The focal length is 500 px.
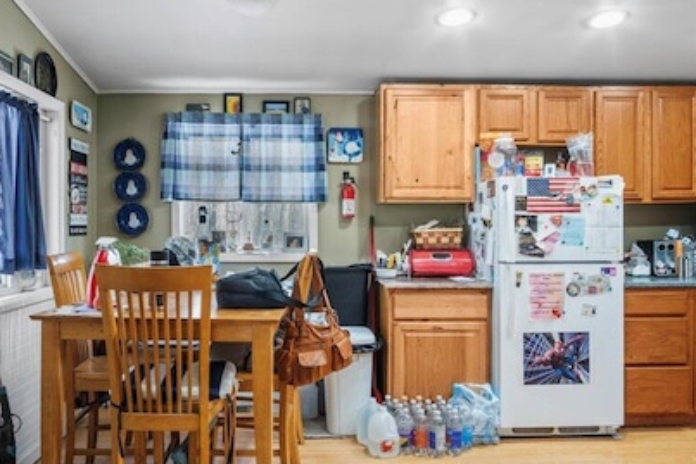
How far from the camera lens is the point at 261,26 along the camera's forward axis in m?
2.79

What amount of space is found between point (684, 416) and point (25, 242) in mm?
4069

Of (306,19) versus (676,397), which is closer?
(306,19)

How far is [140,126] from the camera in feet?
12.2

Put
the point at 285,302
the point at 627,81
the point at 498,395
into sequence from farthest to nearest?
1. the point at 627,81
2. the point at 498,395
3. the point at 285,302

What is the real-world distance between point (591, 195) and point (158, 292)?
2556 millimetres

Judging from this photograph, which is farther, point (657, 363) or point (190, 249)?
point (657, 363)

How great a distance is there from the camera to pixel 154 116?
374 cm

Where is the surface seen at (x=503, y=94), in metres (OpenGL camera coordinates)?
(1.08, 0.97, -3.55)

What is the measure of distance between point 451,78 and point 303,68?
1068 mm

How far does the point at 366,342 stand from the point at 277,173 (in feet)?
4.62

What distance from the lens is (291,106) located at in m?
3.79

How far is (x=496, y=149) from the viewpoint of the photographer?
3.41m

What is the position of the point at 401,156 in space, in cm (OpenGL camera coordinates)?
(36, 53, -350)

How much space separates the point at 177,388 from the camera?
6.01 feet

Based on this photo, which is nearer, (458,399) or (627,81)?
(458,399)

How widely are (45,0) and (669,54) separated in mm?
3682

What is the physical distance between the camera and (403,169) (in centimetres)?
351

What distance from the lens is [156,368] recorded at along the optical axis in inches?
69.6

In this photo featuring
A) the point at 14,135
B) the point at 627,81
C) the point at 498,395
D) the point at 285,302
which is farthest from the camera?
the point at 627,81

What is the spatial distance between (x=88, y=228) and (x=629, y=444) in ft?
12.4

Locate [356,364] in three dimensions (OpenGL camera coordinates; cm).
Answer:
(4, -81, -310)

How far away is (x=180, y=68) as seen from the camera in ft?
10.9
